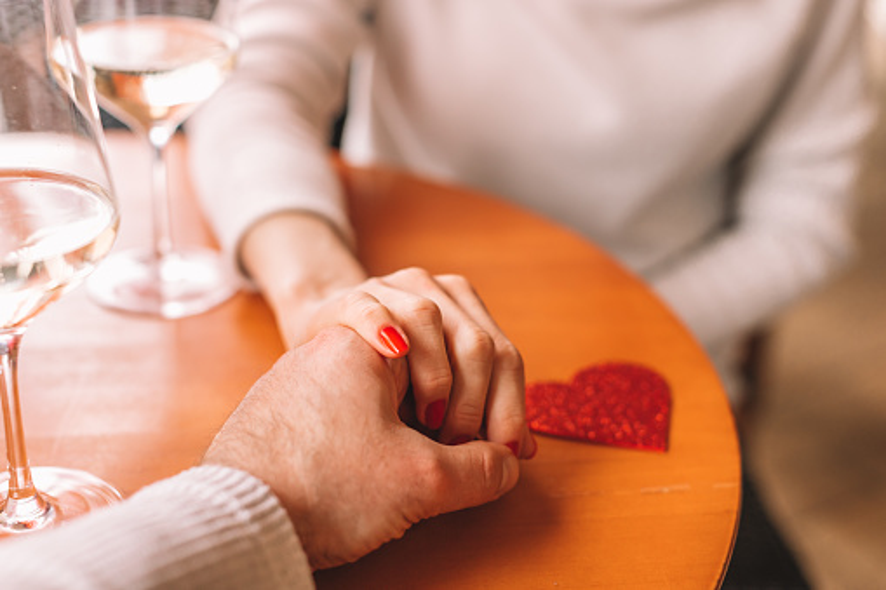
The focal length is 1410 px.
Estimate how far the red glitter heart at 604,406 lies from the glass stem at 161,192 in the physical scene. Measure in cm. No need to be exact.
approx. 27 centimeters
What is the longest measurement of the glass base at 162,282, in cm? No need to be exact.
approx. 8 centimeters
